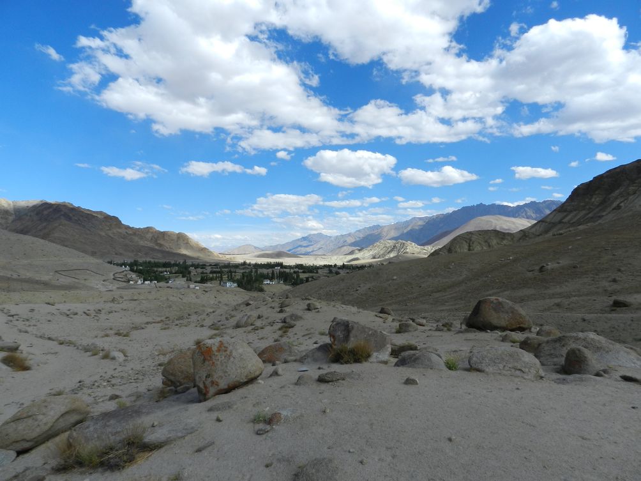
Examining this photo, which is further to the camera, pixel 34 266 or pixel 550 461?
pixel 34 266

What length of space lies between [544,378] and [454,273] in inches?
1188

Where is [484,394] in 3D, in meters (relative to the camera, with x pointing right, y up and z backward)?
(2.85, -2.67, -6.58)

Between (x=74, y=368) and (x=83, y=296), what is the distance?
30858 millimetres

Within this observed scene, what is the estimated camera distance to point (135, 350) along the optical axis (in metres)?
18.3

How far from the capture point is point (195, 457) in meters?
5.22

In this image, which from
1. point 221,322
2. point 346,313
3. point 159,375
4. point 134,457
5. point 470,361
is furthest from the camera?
point 221,322

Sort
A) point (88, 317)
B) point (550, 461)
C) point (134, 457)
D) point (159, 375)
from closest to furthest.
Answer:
point (550, 461) → point (134, 457) → point (159, 375) → point (88, 317)

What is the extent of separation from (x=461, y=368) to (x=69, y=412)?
787 cm

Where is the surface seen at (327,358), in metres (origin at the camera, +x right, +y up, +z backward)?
(0.19, -3.00, -9.72)

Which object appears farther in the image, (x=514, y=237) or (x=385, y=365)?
(x=514, y=237)

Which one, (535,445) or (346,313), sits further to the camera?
(346,313)

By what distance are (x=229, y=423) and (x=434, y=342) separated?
8235 mm

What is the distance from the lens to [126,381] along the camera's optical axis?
12.0 metres

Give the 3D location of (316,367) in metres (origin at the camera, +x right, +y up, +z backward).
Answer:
(-0.08, -3.02, -9.05)

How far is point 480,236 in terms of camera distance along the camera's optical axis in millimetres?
58000

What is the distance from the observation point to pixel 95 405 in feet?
29.2

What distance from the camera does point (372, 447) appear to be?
492 centimetres

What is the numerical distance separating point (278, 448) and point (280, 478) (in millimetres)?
675

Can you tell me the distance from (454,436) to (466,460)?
59cm

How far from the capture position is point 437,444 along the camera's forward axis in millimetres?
4867

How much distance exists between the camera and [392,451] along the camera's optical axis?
4801 mm

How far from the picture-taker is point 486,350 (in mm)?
8422
